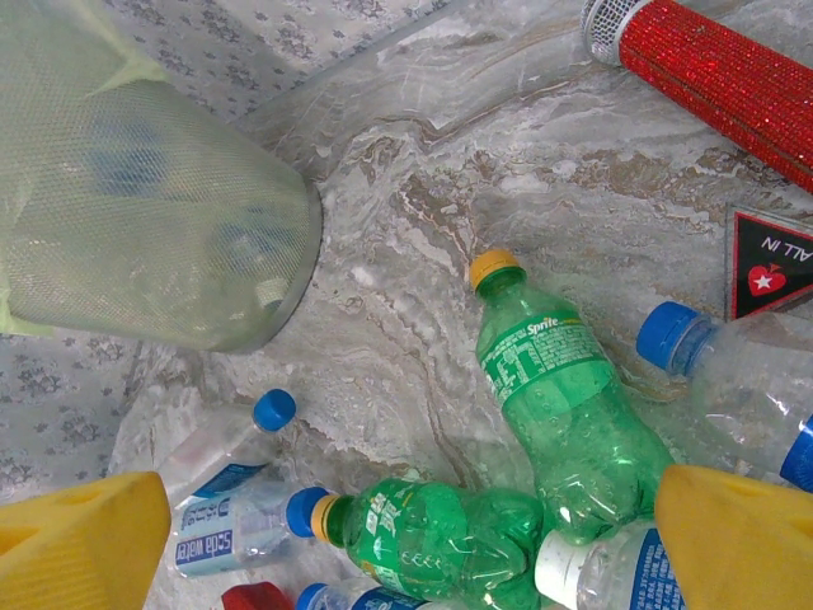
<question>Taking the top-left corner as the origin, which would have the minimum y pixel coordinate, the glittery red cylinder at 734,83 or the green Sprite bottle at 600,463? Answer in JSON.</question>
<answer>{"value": "the glittery red cylinder"}</answer>
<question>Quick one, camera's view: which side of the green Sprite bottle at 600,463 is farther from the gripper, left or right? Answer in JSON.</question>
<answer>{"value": "right"}</answer>
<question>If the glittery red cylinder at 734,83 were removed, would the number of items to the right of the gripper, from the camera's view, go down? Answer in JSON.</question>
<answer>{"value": "yes"}</answer>
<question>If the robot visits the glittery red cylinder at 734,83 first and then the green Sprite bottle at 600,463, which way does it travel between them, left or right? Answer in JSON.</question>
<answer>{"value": "left"}</answer>
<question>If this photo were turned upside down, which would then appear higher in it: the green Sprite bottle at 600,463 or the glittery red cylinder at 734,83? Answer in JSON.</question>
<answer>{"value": "the green Sprite bottle"}</answer>
